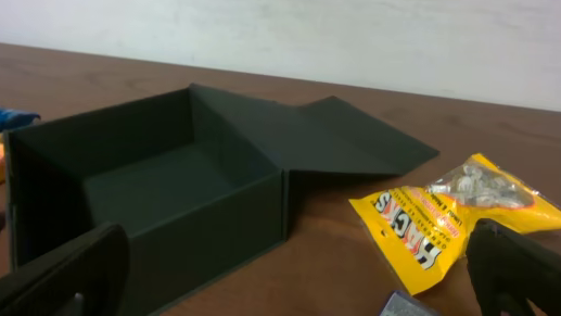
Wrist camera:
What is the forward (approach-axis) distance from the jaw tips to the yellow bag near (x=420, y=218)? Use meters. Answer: approx. 0.160 meters
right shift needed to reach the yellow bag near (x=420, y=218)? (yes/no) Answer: yes
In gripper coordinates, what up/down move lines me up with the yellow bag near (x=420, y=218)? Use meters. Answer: down: 0.125 meters
